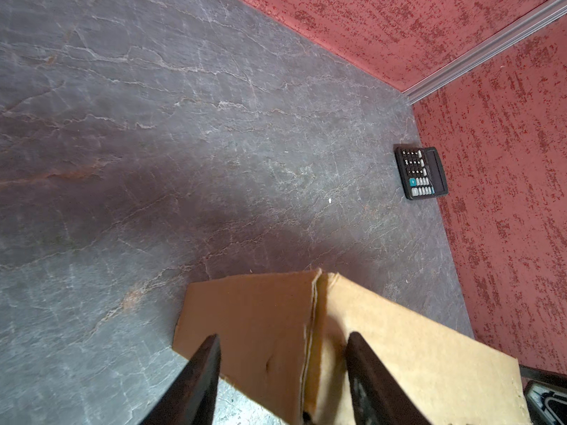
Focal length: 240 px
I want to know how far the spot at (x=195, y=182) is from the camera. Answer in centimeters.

Roughly 24.2 cm from the viewpoint.

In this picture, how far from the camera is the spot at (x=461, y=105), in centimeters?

Looks like 65.1 cm.

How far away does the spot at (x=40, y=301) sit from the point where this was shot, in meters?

The camera is 0.157 m from the spot at (x=40, y=301).

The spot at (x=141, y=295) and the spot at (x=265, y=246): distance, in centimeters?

My estimate is 12.8 cm.

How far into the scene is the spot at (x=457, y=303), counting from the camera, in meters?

The depth is 0.583 m.

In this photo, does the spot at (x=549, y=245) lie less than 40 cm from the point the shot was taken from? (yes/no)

no

